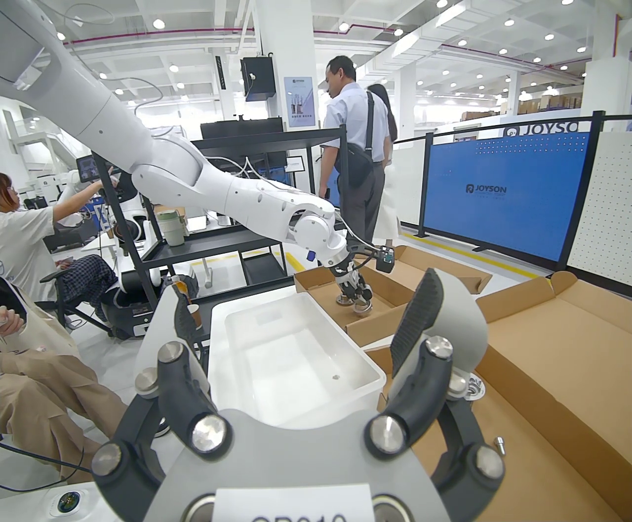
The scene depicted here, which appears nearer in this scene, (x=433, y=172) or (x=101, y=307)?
(x=101, y=307)

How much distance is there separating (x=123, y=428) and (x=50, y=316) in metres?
1.532

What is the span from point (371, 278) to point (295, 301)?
0.280 meters

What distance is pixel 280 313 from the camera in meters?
0.550

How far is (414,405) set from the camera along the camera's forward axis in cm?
6.4

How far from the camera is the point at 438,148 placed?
8.245ft

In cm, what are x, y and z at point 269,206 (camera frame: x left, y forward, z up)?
(7.1, 45.1, 10.4)

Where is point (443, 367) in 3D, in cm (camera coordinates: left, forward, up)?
(-4.3, 7.2, -3.2)

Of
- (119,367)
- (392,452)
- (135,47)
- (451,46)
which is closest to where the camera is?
(392,452)

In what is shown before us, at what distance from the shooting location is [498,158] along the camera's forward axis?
1.920 meters

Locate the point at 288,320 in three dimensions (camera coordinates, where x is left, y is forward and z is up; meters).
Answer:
(0.042, 0.562, -0.139)

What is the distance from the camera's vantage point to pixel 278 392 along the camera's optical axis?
419 millimetres

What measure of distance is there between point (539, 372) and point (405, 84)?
17.264ft

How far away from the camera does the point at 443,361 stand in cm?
7.3

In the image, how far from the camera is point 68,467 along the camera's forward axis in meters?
0.606

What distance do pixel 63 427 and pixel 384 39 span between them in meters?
5.586

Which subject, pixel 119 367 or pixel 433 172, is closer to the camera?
pixel 119 367

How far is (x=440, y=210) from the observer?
105.51 inches

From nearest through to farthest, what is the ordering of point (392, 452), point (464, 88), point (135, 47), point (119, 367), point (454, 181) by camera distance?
point (392, 452) → point (119, 367) → point (454, 181) → point (135, 47) → point (464, 88)

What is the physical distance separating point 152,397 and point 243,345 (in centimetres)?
49.3

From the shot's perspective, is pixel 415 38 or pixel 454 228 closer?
pixel 454 228

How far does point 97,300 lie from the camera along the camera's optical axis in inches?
54.22

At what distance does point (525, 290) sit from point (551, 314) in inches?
2.24
